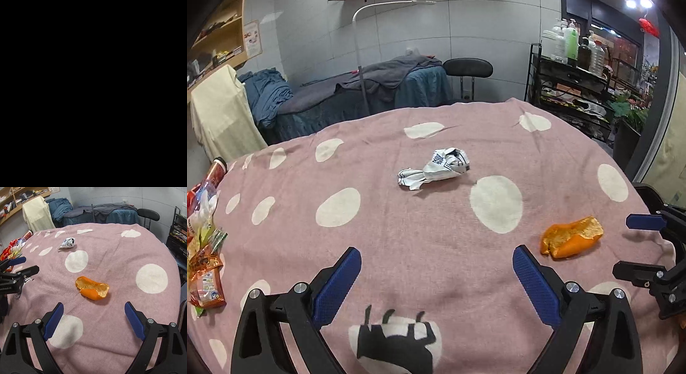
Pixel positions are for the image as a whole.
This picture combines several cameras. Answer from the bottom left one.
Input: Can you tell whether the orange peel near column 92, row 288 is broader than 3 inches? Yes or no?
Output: no
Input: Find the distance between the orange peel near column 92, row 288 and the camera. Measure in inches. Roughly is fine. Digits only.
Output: 7
